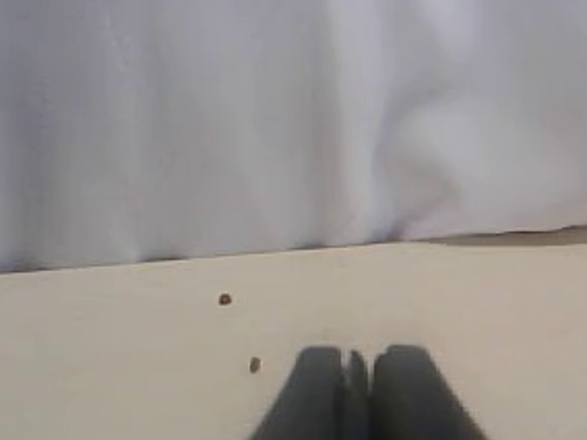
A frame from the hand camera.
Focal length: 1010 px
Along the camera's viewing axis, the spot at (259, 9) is 22.4 in out.
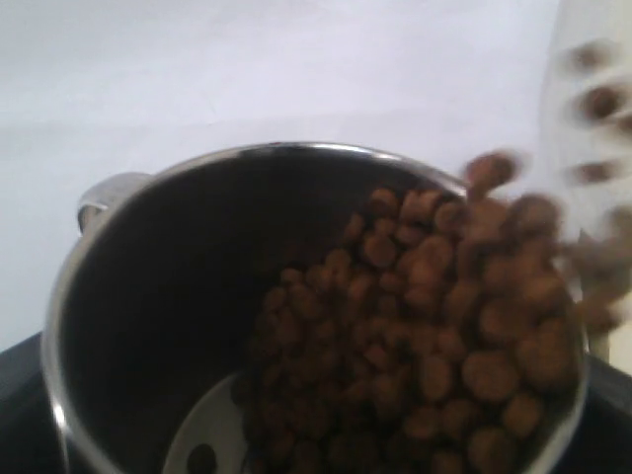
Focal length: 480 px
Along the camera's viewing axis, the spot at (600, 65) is 11.2 in out.
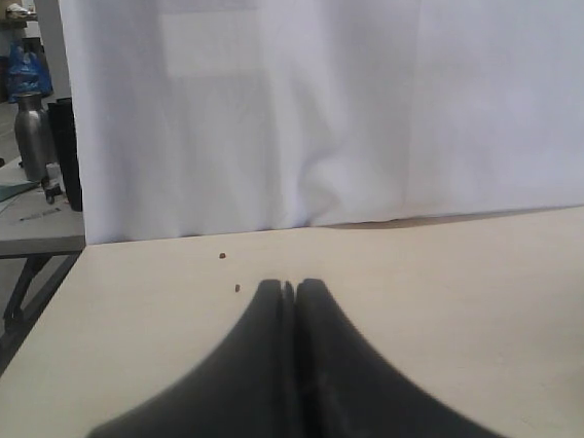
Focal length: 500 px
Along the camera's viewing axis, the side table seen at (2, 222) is 27.7 in out.
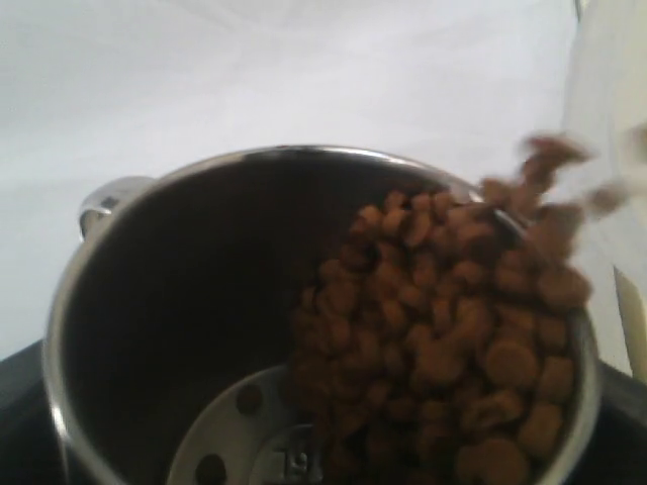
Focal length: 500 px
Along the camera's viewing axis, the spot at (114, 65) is 11.0 in out.
